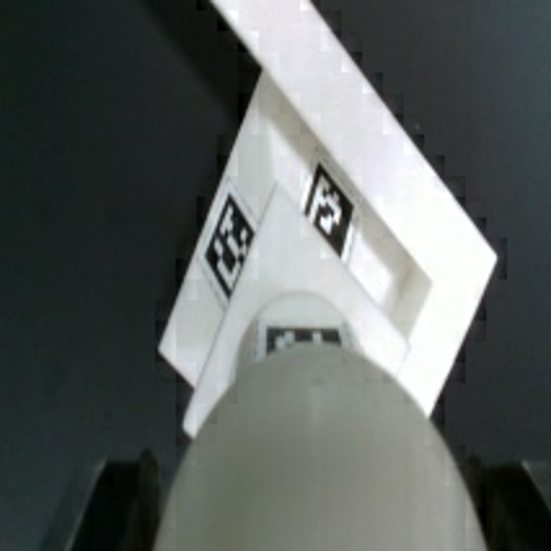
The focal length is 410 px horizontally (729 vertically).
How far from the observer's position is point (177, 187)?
0.632 ft

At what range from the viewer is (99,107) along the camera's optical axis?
18.7cm

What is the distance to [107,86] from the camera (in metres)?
0.185

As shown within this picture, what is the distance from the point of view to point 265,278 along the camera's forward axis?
0.135 meters

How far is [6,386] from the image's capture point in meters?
0.203

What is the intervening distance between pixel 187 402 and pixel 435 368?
0.391 feet

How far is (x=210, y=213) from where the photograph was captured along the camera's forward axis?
186 mm

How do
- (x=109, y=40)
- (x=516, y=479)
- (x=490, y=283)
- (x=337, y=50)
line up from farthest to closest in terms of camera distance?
(x=490, y=283) → (x=109, y=40) → (x=337, y=50) → (x=516, y=479)

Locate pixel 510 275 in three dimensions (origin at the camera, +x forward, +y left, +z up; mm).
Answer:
(204, -119, 0)

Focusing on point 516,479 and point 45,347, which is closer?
point 516,479

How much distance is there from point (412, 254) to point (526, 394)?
3.71 inches

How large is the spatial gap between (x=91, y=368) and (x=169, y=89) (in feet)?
0.282

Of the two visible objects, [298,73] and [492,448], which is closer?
[298,73]

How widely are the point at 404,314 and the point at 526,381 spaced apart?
0.081 metres

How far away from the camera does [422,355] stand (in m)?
0.178

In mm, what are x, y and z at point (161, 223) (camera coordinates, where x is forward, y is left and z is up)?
(195, 54, 14)

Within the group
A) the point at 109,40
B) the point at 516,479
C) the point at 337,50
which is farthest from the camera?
the point at 109,40

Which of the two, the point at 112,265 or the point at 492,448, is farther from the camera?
the point at 492,448

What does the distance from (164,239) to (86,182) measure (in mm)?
37

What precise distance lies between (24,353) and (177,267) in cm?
7.8

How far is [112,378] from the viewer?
0.204 metres

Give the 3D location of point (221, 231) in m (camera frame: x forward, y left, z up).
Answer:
(0.183, 0.024, 0.011)

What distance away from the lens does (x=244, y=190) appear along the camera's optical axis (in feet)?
0.586
